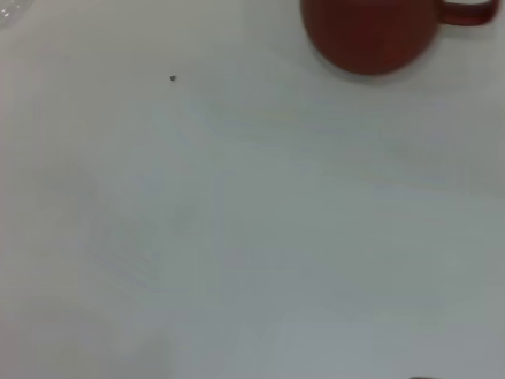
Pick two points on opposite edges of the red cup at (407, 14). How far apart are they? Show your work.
True size: about 11.9 cm
Endpoints: (303, 14), (495, 14)
Size in pixels = 495 - 303 = 192 px
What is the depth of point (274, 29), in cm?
46.9
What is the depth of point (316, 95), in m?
0.454
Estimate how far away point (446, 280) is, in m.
0.416
